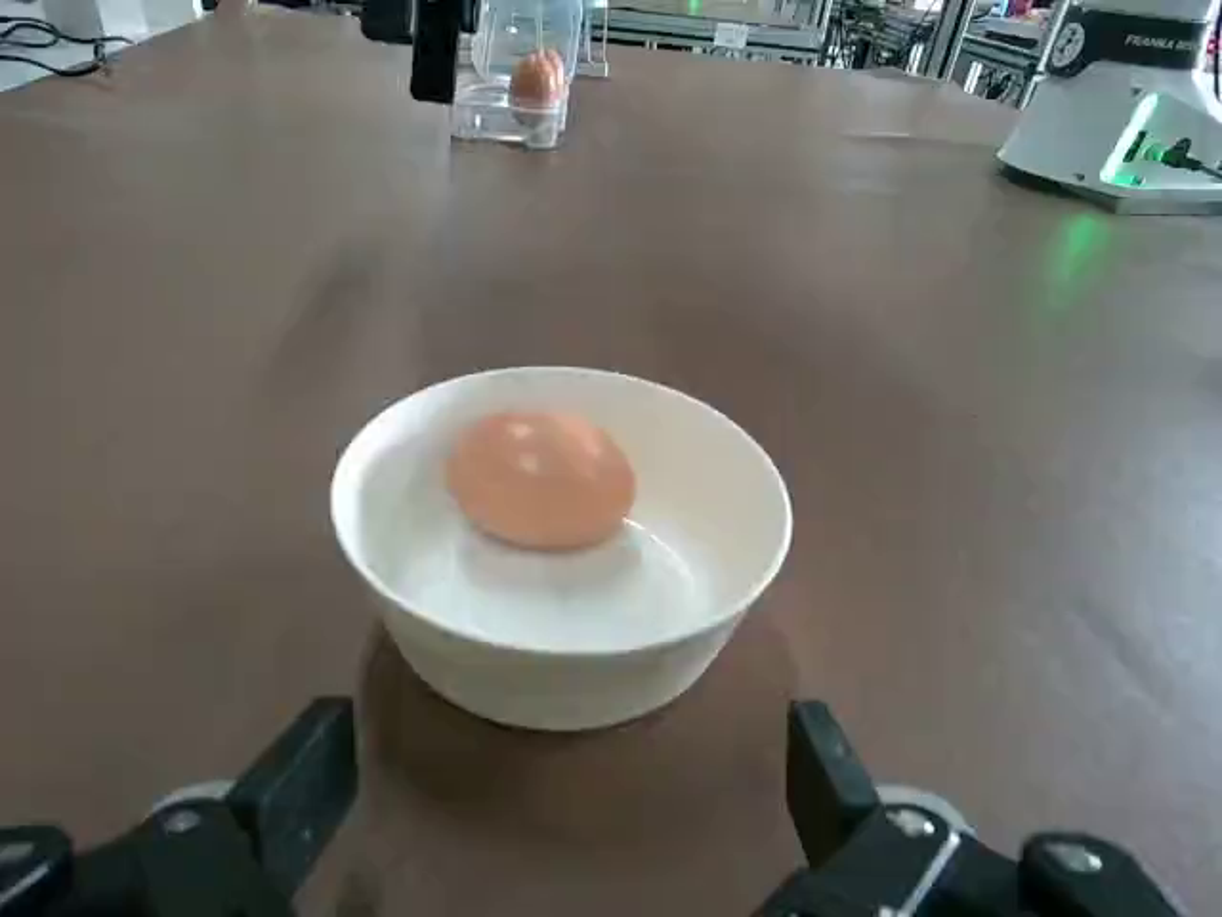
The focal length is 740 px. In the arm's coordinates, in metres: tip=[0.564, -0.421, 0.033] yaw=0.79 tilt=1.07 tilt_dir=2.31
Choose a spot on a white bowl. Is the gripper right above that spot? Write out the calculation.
White bowl: at (489, 616)
Spot straight below the gripper: (575, 709)
Offset right in the image ≈ -0.025 m
Offset up in the image ≈ 0.043 m
Image right, in the arm's axes = (cos(yaw), sin(yaw)) = (cos(0.79), sin(0.79)) = (0.704, 0.710)
Image up, in the arm's axes = (-sin(yaw), cos(yaw)) = (-0.710, 0.704)
Move = offset right × image right + offset up × image up = -0.025 × (0.704, 0.710) + 0.043 × (-0.710, 0.704) = (-0.048, 0.013) m
Goal = tip + move = (0.564, -0.421) + (-0.048, 0.013) = (0.516, -0.408) m
Length of the move = √((-0.048)² + 0.013²) = 0.050 m
Lined up (within 0.02 m)? 0.050 ≥ 0.02, so no
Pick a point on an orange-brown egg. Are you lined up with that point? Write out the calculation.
Orange-brown egg: at (541, 482)
Spot straight below the gripper: (575, 709)
Offset right in the image ≈ -0.012 m
Offset up in the image ≈ 0.069 m
Image right, in the arm's axes = (cos(yaw), sin(yaw)) = (cos(0.79), sin(0.79)) = (0.704, 0.710)
Image up, in the arm's axes = (-sin(yaw), cos(yaw)) = (-0.710, 0.704)
Move = offset right × image right + offset up × image up = -0.012 × (0.704, 0.710) + 0.069 × (-0.710, 0.704) = (-0.057, 0.040) m
Goal = tip + move = (0.564, -0.421) + (-0.057, 0.040) = (0.507, -0.381) m
Length of the move = √((-0.057)² + 0.040²) = 0.070 m
Lined up (within 0.02 m)? 0.070 ≥ 0.02, so no
